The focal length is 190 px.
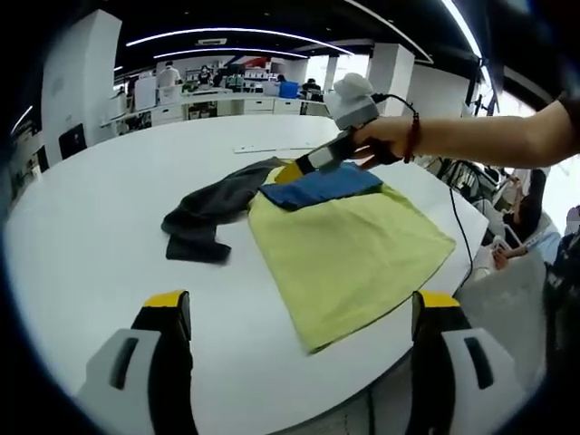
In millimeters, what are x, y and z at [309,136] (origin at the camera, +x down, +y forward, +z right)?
(-311, 716, 44)

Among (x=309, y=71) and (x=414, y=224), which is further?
(x=309, y=71)

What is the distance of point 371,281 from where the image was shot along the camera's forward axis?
0.233 meters

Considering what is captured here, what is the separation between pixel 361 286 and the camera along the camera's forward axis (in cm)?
22.5

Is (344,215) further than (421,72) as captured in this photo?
No

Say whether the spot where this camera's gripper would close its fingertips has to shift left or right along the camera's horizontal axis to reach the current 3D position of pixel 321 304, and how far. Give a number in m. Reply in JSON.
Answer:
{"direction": "right", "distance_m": 0.029}

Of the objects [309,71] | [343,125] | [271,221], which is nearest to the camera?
[343,125]

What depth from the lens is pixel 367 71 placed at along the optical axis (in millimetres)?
3718

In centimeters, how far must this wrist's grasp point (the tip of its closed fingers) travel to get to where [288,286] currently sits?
10.1

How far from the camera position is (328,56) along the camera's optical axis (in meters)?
4.448

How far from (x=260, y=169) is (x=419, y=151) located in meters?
0.322

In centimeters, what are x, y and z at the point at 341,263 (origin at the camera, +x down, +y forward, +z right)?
(6.6, 25.3, 5.9)

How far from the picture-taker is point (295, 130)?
75.9 cm

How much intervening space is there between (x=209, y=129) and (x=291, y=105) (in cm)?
190.7

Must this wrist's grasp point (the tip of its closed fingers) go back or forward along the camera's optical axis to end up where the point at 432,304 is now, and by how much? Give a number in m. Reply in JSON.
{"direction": "back", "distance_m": 0.051}

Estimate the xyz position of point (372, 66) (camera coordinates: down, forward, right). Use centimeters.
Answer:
(-346.0, 322.5, 174.1)

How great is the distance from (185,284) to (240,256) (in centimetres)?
8.4

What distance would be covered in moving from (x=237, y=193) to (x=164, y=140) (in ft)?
1.896

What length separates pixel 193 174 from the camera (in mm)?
400

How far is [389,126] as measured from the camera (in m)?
0.211

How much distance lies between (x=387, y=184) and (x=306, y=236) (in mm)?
327

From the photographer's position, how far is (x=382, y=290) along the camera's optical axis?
0.223 m

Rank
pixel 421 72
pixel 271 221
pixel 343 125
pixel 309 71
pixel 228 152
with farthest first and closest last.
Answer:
pixel 309 71, pixel 421 72, pixel 228 152, pixel 271 221, pixel 343 125

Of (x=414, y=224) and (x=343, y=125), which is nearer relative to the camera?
(x=343, y=125)

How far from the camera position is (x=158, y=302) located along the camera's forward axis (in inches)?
2.90

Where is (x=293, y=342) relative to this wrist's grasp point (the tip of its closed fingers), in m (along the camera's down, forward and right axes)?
(0.081, 0.042, -0.003)

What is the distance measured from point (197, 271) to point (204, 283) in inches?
0.85
